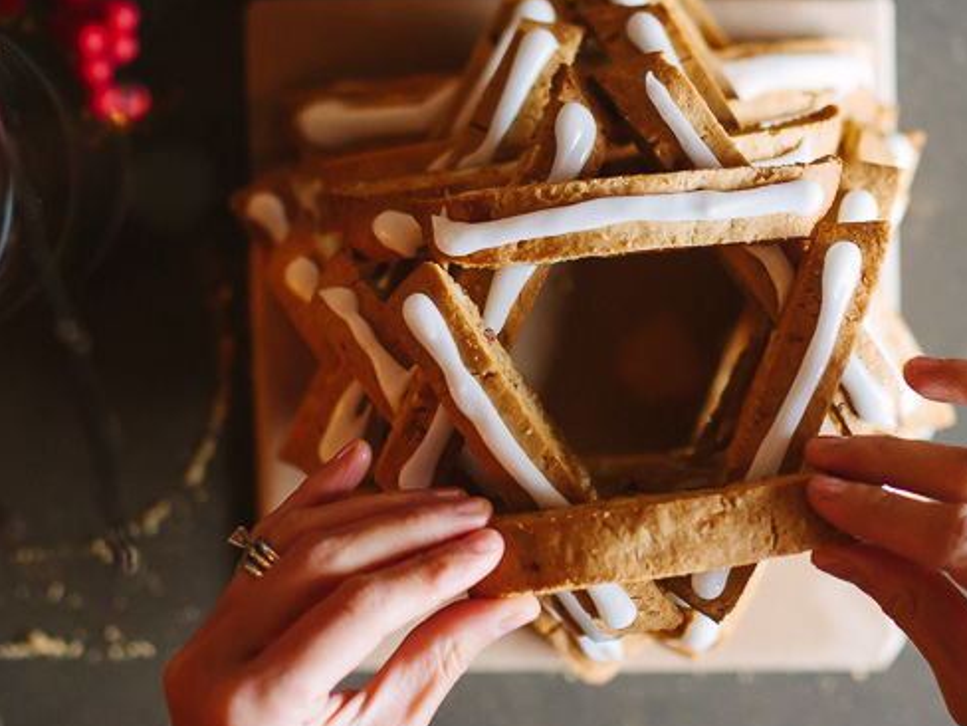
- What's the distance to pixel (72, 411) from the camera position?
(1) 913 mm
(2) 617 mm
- 2
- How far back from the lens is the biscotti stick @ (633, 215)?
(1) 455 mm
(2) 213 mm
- 1
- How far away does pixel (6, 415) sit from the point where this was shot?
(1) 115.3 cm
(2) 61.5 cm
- 2
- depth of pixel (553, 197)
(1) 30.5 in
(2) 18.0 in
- 2
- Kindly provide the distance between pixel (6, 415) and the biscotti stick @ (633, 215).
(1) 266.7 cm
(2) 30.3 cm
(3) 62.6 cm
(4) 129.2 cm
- 2
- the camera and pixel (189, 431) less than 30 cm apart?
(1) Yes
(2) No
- 2
